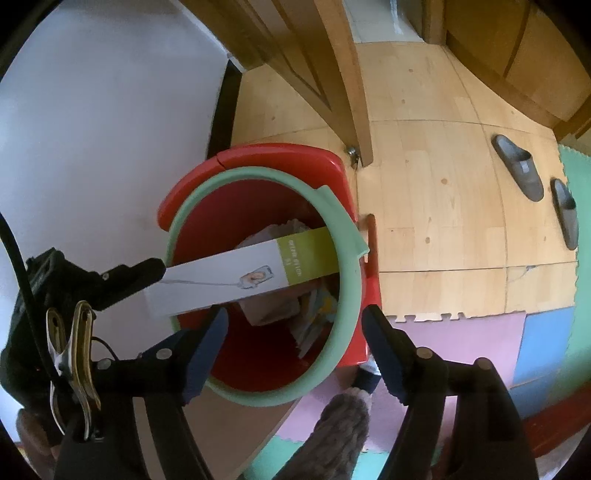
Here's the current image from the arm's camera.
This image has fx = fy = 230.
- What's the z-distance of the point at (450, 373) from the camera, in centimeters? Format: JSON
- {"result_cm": 6.0}
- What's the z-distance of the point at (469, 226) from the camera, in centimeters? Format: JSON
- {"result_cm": 53.7}
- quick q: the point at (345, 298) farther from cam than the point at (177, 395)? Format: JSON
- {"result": true}
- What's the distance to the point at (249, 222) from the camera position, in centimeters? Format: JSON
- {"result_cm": 34.4}
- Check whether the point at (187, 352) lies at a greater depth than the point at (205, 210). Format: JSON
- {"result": false}
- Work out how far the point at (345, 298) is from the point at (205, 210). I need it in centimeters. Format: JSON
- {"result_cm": 21.4}
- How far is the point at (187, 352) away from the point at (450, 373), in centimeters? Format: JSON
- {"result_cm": 10.0}
